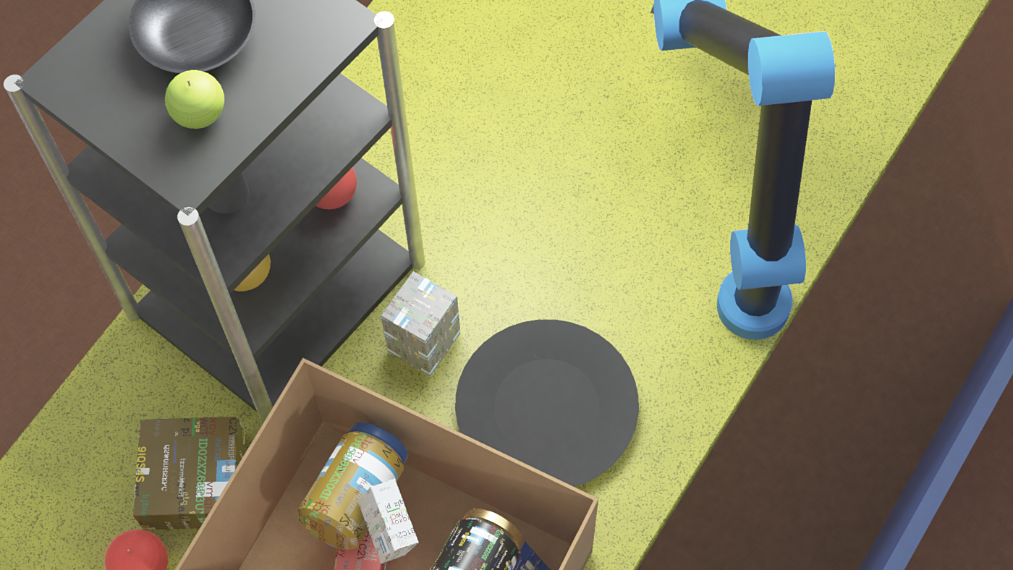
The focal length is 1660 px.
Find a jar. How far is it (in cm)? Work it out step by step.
Pixel: (349, 482)
Opposite edges: (321, 539), (385, 430)
Apparent size = sqrt((385 - 321)**2 + (539 - 430)**2) = 126 px
True size ~ 15.3 cm
Depth = focal length * true size / apparent size = 1660 * 15.3 / 126 = 201.6 cm
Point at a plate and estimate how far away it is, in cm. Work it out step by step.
Pixel: (550, 398)
Opposite edges: (472, 355), (633, 432)
Apparent size = sqrt((633 - 472)**2 + (432 - 355)**2) = 178 px
True size ~ 24.1 cm
Depth = focal length * true size / apparent size = 1660 * 24.1 / 178 = 224.8 cm
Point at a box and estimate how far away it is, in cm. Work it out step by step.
Pixel: (388, 521)
Opposite edges: (375, 485), (400, 556)
Apparent size = sqrt((400 - 375)**2 + (556 - 485)**2) = 75 px
True size ~ 8.7 cm
Depth = focal length * true size / apparent size = 1660 * 8.7 / 75 = 192.6 cm
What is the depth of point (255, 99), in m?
1.75
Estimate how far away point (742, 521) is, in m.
3.13
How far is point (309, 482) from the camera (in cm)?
219.3
